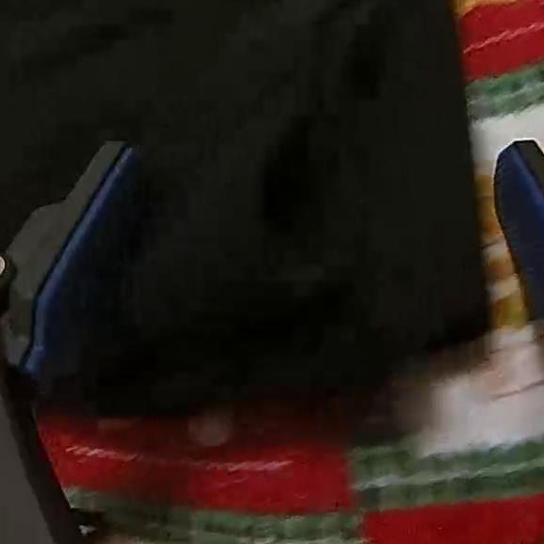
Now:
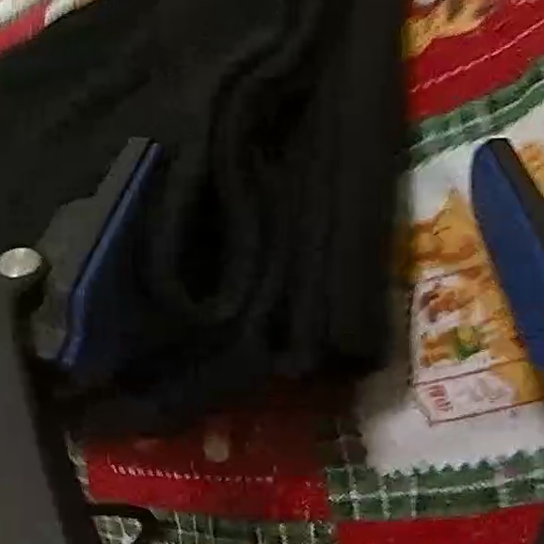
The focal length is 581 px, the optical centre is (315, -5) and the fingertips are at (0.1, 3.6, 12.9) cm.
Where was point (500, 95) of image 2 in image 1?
out of view
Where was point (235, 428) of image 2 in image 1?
[239, 410]
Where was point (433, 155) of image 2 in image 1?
[483, 119]
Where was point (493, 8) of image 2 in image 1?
out of view
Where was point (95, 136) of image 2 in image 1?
[86, 75]
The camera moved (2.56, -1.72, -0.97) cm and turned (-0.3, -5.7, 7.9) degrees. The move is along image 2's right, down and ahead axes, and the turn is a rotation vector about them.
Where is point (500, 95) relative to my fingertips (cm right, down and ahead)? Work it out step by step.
Match in image 1: out of view, so can't triangulate
Depth by eye ≈ 13.2 cm
Right of the camera ≈ 4.4 cm
Down from the camera ≈ 2.4 cm
Offset = (right, down, depth) - fingertips = (4.4, 2.4, 13.2) - (0.1, 3.6, 12.9) = (4.3, -1.2, 0.3) cm
If I closed now, would that point be between the fingertips? maybe
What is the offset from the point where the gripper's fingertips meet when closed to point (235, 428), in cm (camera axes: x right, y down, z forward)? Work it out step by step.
Match in image 1: (239, 410)
Lens distortion: too large to triangulate
Depth by eye ≈ 11.4 cm
Right of the camera ≈ -2.0 cm
Down from the camera ≈ 10.8 cm
Offset = (right, down, depth) - fingertips = (-2.0, 10.8, 11.4) - (0.1, 3.6, 12.9) = (-2.1, 7.2, -1.5) cm
If I closed now, would that point be between the fingertips? no
